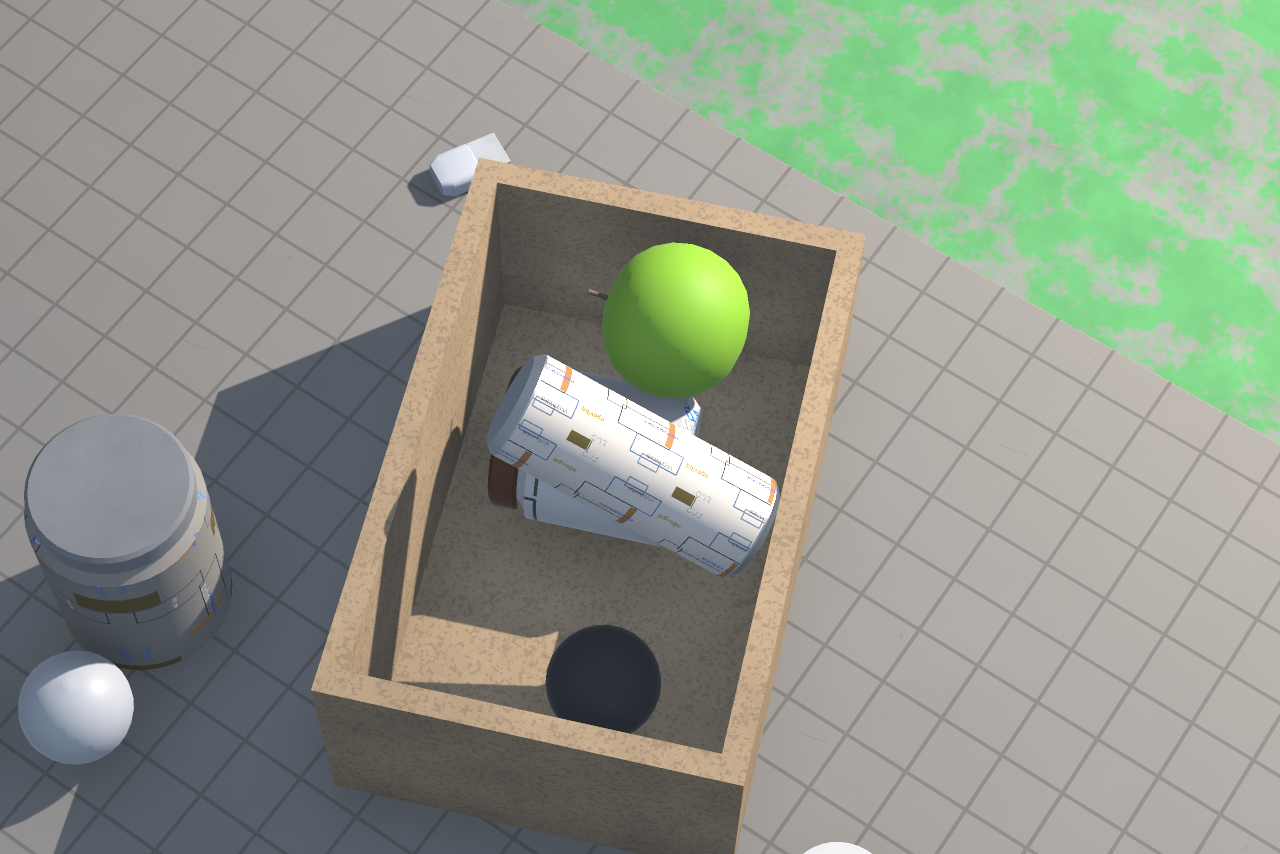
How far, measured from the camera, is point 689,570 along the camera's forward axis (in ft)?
4.319

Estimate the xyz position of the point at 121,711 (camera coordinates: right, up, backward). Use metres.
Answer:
(-0.251, -0.138, -1.236)

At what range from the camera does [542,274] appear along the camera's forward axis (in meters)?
1.356

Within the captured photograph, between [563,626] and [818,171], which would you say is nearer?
[563,626]

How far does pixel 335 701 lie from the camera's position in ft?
3.806

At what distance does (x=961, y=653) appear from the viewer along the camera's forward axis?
130.0 centimetres

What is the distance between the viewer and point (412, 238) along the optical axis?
141.5 cm

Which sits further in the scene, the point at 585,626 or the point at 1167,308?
the point at 1167,308

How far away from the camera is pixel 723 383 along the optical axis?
1370 millimetres

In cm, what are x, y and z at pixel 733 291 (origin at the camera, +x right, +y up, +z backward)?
(4.6, 6.6, -125.0)

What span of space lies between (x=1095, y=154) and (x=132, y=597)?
1272 millimetres

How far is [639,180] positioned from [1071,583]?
0.334 metres

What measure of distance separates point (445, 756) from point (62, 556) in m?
0.201

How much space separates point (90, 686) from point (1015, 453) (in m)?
0.493

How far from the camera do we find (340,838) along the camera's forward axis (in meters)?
1.247

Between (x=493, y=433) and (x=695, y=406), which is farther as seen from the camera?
(x=695, y=406)

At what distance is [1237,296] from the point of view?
7.183ft

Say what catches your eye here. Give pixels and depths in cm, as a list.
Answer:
- ball [75, 707]: 122.1 cm
